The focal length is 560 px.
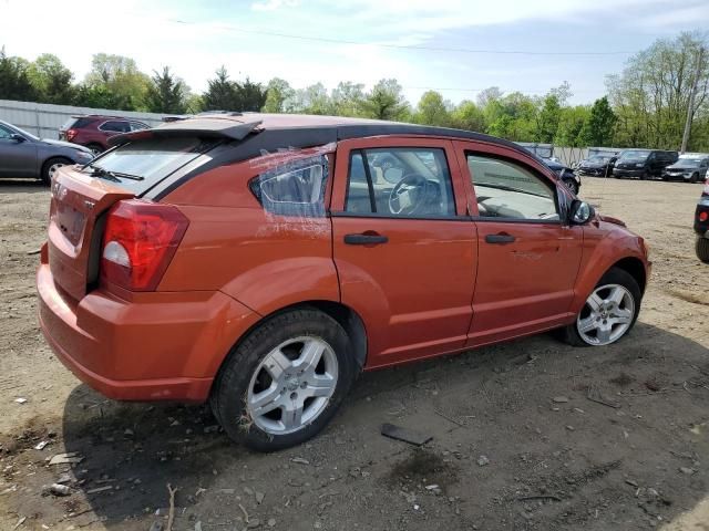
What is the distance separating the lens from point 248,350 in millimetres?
2719

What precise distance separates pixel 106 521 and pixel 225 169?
1646 millimetres

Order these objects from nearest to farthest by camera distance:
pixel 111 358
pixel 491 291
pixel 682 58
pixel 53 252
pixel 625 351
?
pixel 111 358 < pixel 53 252 < pixel 491 291 < pixel 625 351 < pixel 682 58

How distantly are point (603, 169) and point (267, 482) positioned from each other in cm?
3612

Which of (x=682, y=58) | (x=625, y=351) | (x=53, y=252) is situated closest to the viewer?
(x=53, y=252)

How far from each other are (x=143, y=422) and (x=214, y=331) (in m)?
1.02

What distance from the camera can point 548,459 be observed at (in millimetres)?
3055

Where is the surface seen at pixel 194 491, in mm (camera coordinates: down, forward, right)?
(1066, 2646, -753)

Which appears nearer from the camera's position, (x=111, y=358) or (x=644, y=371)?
(x=111, y=358)

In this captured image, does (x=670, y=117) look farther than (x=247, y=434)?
Yes

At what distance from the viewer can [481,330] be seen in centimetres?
374

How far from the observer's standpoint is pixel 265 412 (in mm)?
2898

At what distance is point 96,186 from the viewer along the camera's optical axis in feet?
8.98

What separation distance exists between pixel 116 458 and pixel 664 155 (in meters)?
37.5

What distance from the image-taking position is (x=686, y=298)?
6277mm

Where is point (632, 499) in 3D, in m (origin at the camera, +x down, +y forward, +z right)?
(1.15, 2.76, 1.36)

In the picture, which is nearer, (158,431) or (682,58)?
(158,431)

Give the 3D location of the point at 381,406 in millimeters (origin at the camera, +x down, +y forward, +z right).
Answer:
(890, 3545, 171)

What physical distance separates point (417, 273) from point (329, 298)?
61 cm

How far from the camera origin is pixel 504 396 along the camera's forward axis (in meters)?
3.75

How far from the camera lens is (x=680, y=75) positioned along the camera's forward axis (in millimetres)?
60844

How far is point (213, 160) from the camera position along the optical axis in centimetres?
266

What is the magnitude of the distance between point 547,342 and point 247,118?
3.10m
